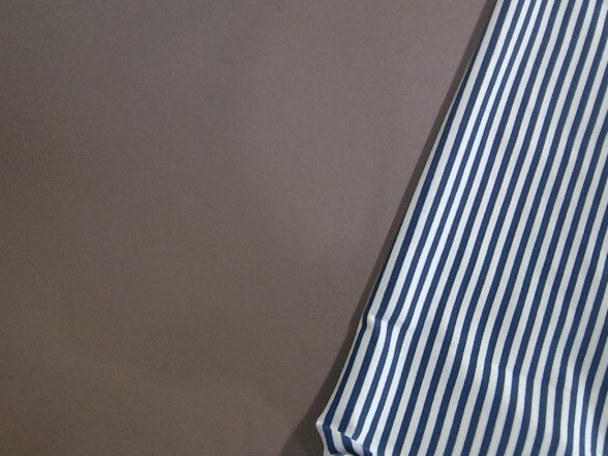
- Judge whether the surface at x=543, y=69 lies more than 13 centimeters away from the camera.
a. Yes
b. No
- a.
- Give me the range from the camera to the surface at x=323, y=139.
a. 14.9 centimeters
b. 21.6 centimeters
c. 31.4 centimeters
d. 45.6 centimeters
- b.
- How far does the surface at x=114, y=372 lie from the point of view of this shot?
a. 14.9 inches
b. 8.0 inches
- b.
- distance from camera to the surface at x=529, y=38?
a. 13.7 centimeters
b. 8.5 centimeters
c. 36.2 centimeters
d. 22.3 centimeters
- d.
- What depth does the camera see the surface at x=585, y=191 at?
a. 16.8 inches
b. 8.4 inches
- b.
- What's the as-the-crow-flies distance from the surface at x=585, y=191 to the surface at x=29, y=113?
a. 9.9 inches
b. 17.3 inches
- a.
